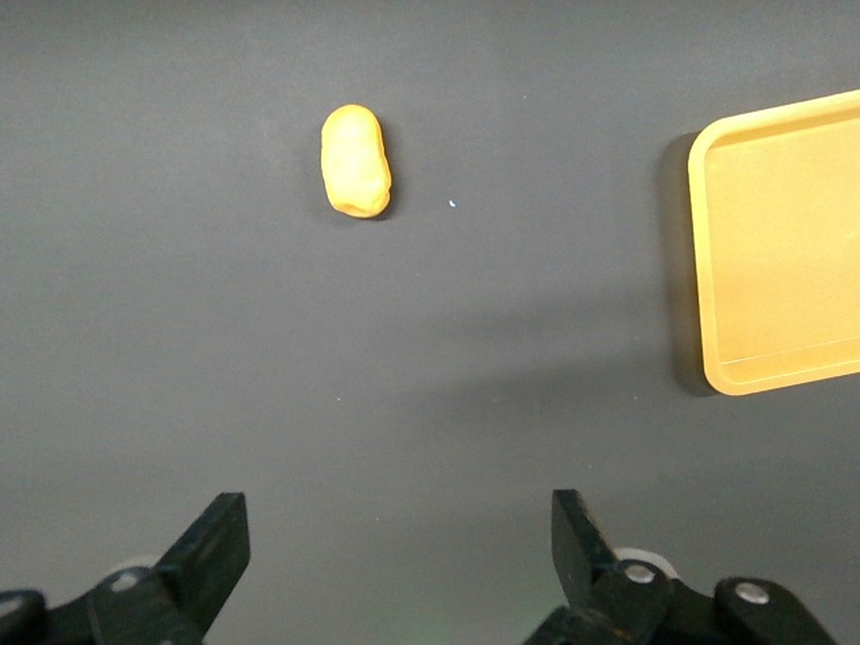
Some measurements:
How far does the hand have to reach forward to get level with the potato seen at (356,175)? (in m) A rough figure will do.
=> 0.29 m
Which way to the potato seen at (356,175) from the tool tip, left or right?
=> Left
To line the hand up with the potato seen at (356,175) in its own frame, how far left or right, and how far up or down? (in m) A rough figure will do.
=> Left 0.06 m, up 0.17 m
